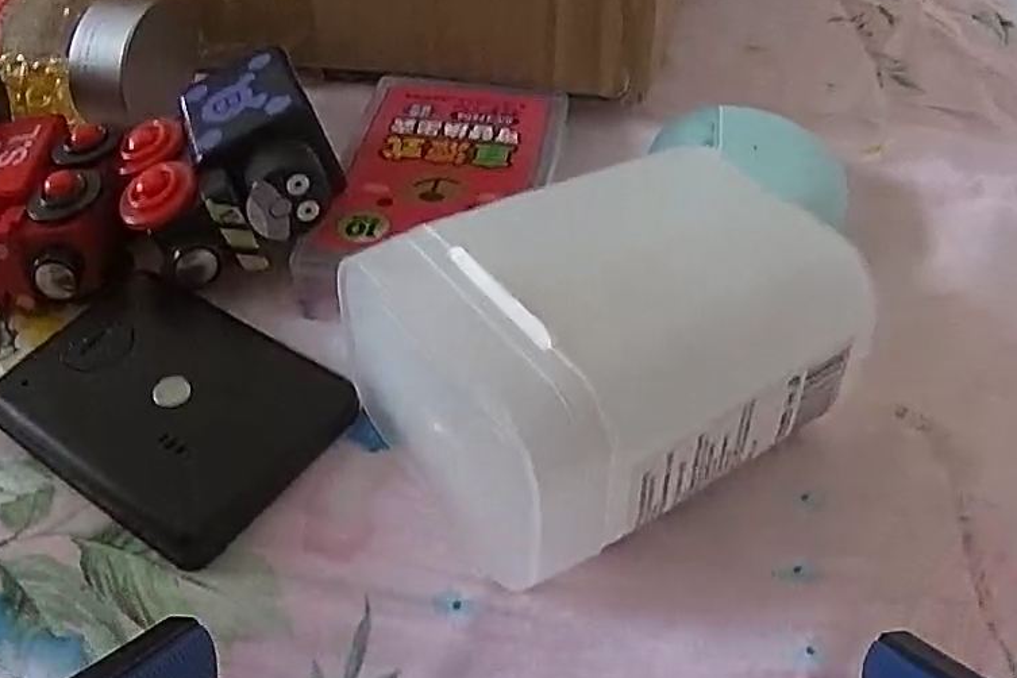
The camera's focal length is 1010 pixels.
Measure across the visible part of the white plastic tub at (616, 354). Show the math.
Real size ≈ 6.4 cm
Edges: (557, 183), (693, 495)
Size in the image = √((693 - 557)² + (495 - 183)²) = 340 px
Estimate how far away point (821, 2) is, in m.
0.351
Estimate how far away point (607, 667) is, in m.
0.162
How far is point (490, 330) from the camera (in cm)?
16.0
